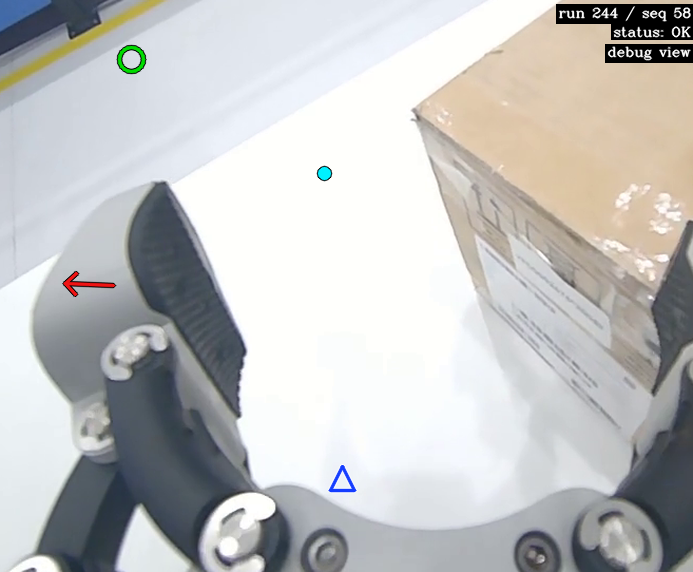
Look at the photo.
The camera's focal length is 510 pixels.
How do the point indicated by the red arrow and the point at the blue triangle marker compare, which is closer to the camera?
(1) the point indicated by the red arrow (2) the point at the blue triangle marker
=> 1
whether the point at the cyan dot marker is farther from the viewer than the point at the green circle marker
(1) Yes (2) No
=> 2
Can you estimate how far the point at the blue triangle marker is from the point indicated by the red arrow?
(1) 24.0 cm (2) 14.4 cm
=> 1
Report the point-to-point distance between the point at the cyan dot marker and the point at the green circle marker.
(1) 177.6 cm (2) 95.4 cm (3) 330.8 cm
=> 1
